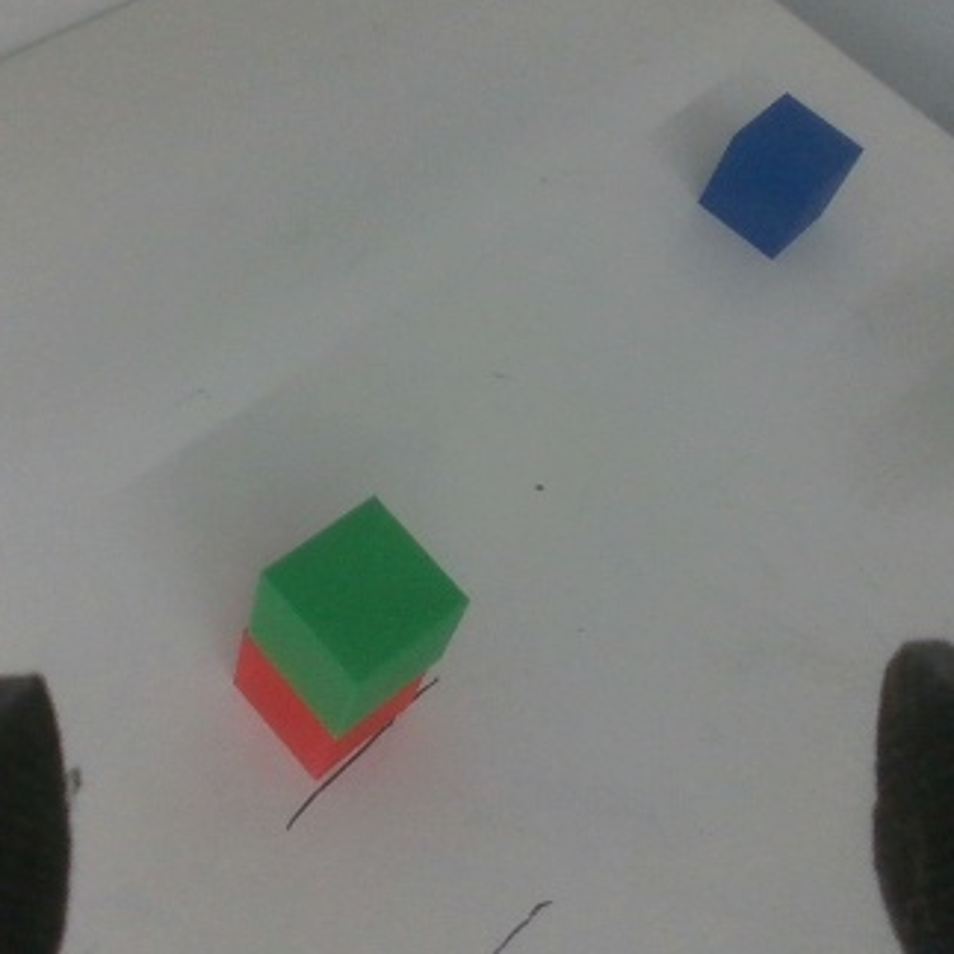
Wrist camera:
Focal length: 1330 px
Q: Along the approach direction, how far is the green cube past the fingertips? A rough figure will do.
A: approx. 287 millimetres
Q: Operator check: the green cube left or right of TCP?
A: left
